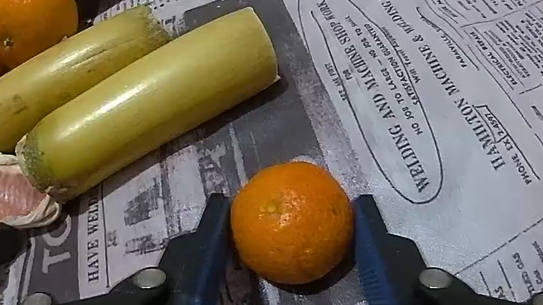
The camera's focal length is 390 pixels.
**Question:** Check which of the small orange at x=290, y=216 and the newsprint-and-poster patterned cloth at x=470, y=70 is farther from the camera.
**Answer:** The newsprint-and-poster patterned cloth

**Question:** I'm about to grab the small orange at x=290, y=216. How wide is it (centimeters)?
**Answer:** 3 centimetres

